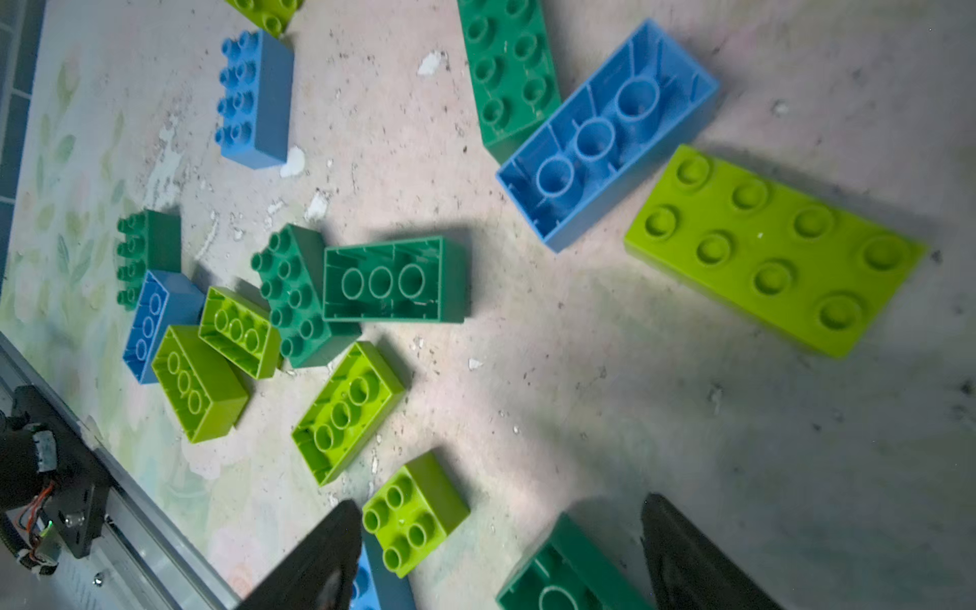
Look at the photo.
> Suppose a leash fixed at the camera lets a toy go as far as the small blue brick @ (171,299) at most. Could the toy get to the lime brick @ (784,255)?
yes
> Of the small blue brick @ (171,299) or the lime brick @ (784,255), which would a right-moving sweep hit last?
the lime brick
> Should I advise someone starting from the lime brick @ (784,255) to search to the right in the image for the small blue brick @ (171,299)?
no
